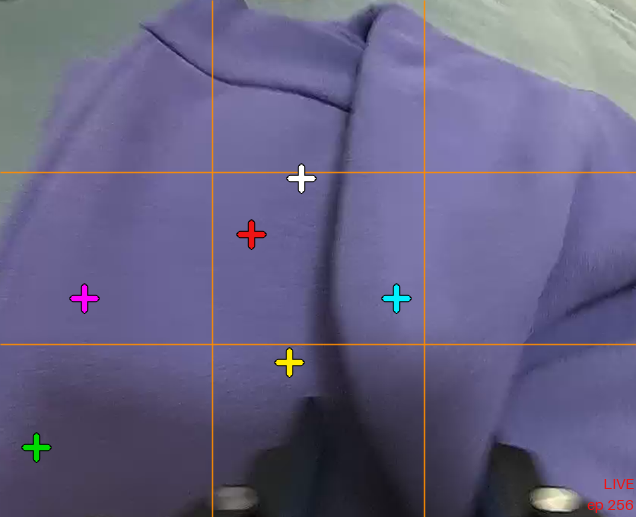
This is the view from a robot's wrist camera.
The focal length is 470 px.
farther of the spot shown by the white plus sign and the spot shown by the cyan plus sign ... the spot shown by the white plus sign
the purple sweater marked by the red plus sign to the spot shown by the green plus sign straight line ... 3.8 inches
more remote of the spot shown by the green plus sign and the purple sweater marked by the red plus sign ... the purple sweater marked by the red plus sign
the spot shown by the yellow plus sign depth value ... 5.2 inches
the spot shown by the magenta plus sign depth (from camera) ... 5.3 inches
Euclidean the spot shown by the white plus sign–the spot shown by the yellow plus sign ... 2.5 inches
